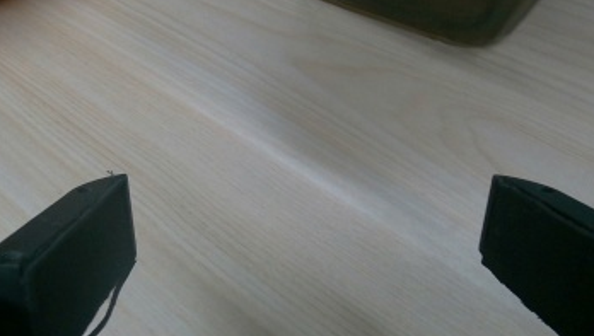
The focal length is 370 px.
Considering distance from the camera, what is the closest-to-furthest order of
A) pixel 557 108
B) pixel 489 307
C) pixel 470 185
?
pixel 489 307 < pixel 470 185 < pixel 557 108

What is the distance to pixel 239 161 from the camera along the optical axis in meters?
0.162

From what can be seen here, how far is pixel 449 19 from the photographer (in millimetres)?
192

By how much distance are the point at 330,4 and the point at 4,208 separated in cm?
19.2

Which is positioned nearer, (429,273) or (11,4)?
(429,273)

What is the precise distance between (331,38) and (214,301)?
0.144 m

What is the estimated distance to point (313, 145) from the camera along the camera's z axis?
0.550ft

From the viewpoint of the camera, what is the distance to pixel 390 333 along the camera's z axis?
133 mm

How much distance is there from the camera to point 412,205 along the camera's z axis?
156 mm

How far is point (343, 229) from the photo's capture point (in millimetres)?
150

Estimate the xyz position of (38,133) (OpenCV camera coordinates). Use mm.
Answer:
(-121, -16, 165)

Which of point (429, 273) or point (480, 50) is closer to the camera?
point (429, 273)

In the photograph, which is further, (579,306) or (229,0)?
(229,0)

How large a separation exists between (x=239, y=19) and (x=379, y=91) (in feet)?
0.289

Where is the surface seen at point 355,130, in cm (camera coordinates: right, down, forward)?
(2.7, -1.7, 17.3)

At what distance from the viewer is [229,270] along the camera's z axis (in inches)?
5.52

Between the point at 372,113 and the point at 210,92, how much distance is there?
79 mm

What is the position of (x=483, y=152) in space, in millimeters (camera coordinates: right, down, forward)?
(83, -7, 170)

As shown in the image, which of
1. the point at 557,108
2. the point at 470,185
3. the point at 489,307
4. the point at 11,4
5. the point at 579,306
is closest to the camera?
the point at 579,306

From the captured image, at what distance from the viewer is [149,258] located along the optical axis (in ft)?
0.462

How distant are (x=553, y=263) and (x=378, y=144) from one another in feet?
0.328

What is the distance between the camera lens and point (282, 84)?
184 millimetres
